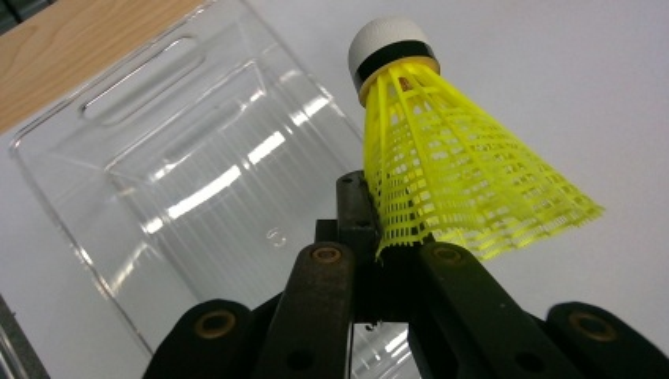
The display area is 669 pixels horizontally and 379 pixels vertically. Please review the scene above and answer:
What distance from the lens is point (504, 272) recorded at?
0.837ft

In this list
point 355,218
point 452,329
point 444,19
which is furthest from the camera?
point 444,19

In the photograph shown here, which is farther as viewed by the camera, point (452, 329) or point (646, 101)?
point (646, 101)

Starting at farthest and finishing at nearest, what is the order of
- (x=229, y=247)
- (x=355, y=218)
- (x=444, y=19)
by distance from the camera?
(x=444, y=19) → (x=229, y=247) → (x=355, y=218)

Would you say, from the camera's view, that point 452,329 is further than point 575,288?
No

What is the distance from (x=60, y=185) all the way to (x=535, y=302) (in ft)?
1.205

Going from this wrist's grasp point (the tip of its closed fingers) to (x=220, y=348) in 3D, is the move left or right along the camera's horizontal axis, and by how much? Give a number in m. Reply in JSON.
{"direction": "left", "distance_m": 0.027}

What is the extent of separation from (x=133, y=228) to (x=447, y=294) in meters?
0.257

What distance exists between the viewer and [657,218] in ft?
0.857

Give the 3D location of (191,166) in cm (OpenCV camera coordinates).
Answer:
(-10.9, -1.8, 26.0)

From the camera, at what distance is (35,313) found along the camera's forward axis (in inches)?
9.68

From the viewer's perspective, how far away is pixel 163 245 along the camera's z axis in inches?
9.97

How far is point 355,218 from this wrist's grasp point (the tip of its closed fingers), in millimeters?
28

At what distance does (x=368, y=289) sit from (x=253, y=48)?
0.802 ft

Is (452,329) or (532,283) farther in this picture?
(532,283)

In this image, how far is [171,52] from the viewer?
10.62 inches

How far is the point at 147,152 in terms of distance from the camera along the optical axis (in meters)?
0.261

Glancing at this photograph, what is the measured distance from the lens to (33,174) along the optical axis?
0.845ft

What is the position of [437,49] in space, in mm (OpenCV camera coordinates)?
(83, -113, 275)

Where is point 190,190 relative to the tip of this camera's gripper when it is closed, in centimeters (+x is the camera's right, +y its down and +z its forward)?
(-11.9, -0.7, 14.5)

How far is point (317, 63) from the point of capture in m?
0.271

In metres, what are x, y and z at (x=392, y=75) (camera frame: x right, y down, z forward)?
(0.016, -0.031, 0.094)

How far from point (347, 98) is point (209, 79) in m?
0.110

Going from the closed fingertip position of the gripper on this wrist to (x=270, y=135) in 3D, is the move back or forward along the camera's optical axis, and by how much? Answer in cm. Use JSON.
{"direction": "forward", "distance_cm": 15.1}

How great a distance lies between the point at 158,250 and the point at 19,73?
0.588 feet

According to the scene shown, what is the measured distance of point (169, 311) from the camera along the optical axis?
9.76 inches

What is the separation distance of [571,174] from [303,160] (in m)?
0.209
